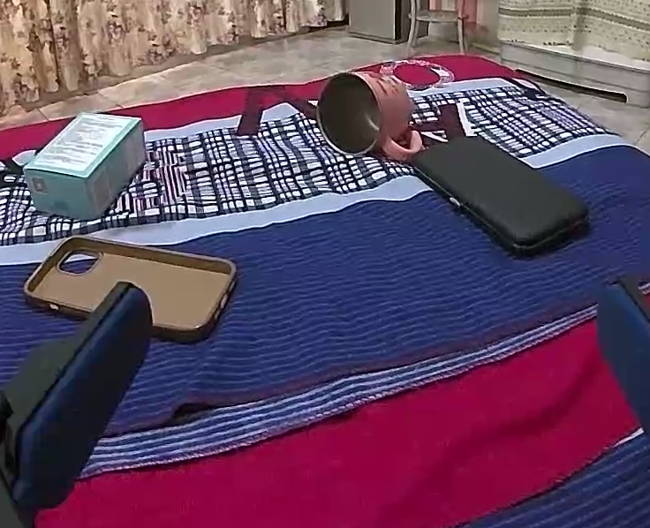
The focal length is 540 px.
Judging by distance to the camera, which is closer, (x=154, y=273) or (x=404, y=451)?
(x=404, y=451)

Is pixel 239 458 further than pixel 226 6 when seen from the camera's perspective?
No

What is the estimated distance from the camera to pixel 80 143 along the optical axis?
439 mm

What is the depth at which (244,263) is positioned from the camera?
38.7 centimetres

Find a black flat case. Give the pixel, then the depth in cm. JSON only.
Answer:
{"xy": [498, 193], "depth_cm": 40.8}

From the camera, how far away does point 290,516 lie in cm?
22.9

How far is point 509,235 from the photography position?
37.3 cm

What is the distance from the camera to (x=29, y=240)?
1.310ft

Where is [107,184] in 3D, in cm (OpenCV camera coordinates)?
(-18.7, -6.0, 44.0)

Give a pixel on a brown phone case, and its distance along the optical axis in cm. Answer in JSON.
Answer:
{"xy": [172, 285], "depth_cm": 36.5}

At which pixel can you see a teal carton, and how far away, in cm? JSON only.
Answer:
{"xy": [86, 162], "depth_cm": 41.9}

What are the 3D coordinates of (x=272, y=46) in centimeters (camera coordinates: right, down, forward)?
(-29.9, -116.6, 278.5)

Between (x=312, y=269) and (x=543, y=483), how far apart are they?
0.686ft

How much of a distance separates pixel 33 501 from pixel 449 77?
631 mm

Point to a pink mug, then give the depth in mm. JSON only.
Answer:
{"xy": [362, 125], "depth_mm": 489}

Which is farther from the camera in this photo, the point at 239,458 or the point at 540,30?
the point at 540,30

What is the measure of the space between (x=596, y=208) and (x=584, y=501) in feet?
0.87

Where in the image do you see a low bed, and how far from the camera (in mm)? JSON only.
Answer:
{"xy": [336, 421], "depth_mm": 272}

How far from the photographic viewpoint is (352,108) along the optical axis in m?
0.49

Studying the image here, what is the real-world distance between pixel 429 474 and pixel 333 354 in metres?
0.09

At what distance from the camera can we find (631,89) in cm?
184.2

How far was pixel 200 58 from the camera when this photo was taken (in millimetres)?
2629
